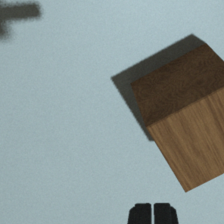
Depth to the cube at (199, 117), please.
The camera is 8.6 in from the cube at (199, 117).
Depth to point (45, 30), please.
The camera is 9.6 in from point (45, 30).
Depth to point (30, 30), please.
The camera is 9.6 in from point (30, 30).
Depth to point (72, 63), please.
The camera is 10.2 in from point (72, 63).
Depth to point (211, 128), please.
The camera is 8.8 in from point (211, 128).
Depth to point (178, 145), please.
The camera is 8.9 in from point (178, 145).
